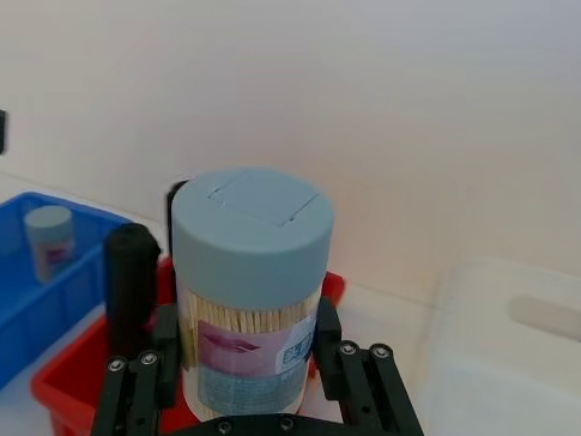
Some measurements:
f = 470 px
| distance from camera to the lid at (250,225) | 5 in |
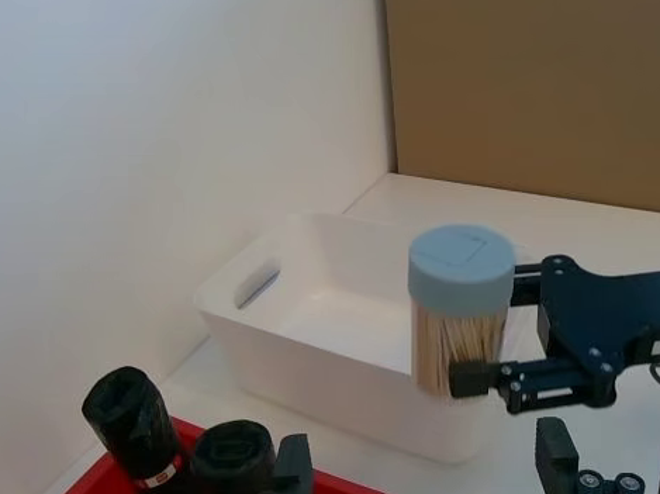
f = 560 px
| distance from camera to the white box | 26 in |
